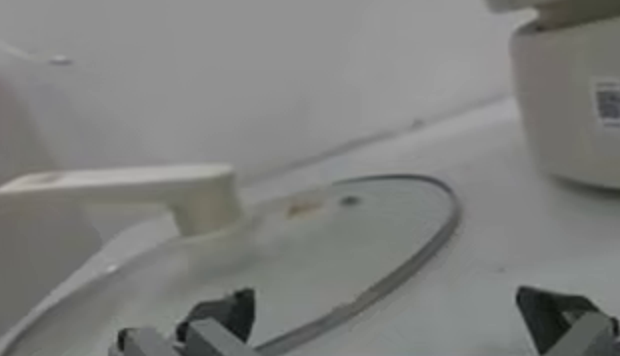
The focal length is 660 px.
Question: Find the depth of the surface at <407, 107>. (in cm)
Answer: 69.9 cm

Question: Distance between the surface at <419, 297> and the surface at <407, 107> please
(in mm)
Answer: 428 mm

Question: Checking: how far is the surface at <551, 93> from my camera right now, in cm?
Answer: 32.3 cm

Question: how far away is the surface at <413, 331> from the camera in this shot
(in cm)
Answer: 26.4 cm

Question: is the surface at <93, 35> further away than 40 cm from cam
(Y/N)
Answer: Y

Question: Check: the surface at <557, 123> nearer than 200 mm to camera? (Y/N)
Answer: N

